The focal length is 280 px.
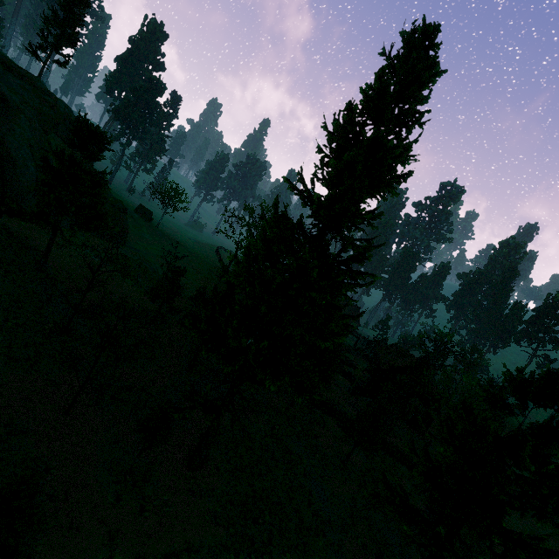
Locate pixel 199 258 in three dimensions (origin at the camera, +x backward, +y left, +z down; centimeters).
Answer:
(-5844, 1671, -429)

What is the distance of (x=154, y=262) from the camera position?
4012cm

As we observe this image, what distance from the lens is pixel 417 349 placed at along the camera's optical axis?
77938 mm

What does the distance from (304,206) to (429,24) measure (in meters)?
8.47

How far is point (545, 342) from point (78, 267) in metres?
98.3

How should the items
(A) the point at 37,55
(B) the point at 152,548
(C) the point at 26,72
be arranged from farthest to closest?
1. (A) the point at 37,55
2. (C) the point at 26,72
3. (B) the point at 152,548

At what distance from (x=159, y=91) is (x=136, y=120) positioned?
9.67 meters

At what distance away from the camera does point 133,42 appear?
70688 mm

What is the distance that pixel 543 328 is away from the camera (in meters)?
71.4

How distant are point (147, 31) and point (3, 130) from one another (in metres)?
69.7

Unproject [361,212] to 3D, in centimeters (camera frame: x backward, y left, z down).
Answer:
(-1127, -329, -269)

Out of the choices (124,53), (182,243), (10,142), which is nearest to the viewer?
(10,142)

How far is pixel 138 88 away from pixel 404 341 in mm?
98704

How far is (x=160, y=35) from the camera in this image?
7525 cm

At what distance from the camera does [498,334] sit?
77375 mm

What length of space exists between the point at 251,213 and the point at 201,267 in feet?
46.8

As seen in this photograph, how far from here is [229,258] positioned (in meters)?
24.0

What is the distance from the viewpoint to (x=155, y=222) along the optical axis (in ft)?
225

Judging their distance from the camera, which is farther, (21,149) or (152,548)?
(21,149)

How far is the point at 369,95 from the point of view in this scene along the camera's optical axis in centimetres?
1282

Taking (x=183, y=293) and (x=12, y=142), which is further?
(x=183, y=293)

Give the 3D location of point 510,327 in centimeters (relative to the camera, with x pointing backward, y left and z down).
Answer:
(-7512, -6210, 1303)

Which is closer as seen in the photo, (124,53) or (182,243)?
(182,243)
